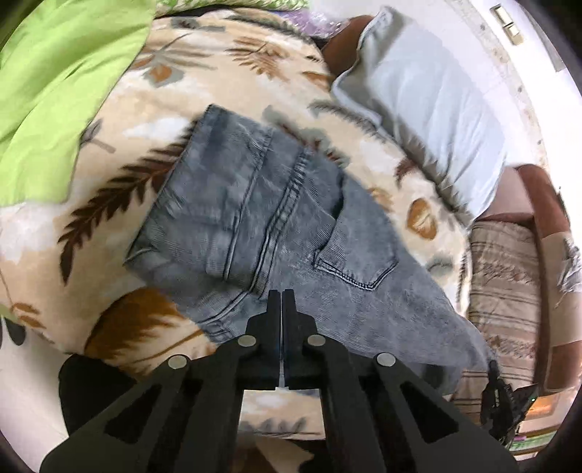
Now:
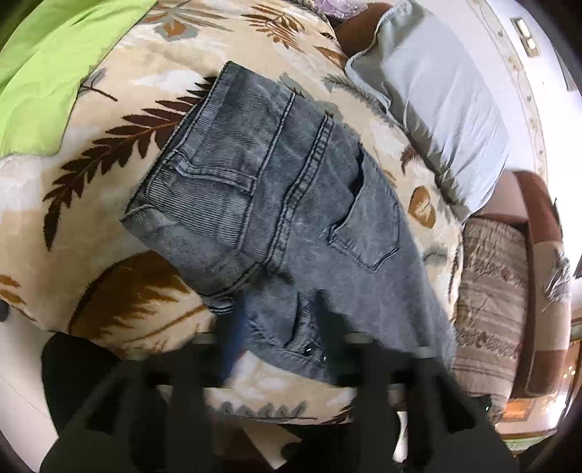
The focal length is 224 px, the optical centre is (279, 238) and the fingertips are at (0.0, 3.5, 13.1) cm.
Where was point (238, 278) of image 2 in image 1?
[225, 307]
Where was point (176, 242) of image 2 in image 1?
[170, 277]
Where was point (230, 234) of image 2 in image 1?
[217, 268]
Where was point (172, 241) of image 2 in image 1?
[167, 277]
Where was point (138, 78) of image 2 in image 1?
[131, 128]
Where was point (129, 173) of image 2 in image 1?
[130, 218]
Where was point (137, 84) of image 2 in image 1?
[131, 134]
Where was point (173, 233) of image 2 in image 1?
[168, 270]
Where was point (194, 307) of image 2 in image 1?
[192, 332]
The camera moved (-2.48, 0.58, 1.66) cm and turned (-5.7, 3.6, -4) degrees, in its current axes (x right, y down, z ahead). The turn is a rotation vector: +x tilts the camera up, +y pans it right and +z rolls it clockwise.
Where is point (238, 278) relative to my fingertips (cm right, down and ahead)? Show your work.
Same point in image 1: (225, 307)
Lens distortion: small
Without the rotation = (225, 307) rotated by (5.7, -3.6, 4) degrees = (207, 280)
Disparity in x = 207 − 238 = -31 px
Pixels from centre = 207 − 279 = -72 px
Depth = (focal length × move right − pixels from centre × move ahead) ÷ disparity = (224 × (-2.48) − (-72) × 1.66) ÷ (-31) = (-555.52 − (-119.52)) ÷ (-31) = -436 ÷ (-31) = 14.1 cm
Right of the camera = (x − centre x) × depth ÷ focal length = (238 − 279) × 14.1 ÷ 224 = -2.6 cm
Down from the camera = (y − centre y) × depth ÷ focal length = (278 − 238) × 14.1 ÷ 224 = 2.5 cm
Offset = (right, down, depth) − fingertips = (-2.6, 2.5, 14.1) − (0.0, 3.5, 13.1) = (-2.6, -1.0, 1.0) cm
Between the fingers? maybe
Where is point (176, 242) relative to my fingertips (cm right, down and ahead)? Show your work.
Same point in image 1: (170, 277)
Lens distortion: too large to triangulate
Depth ≈ 11.5 cm
Right of the camera ≈ -5.7 cm
Down from the camera ≈ 0.2 cm
Offset = (right, down, depth) − fingertips = (-5.7, 0.2, 11.5) − (0.0, 3.5, 13.1) = (-5.7, -3.3, -1.6) cm
Between the fingers? no
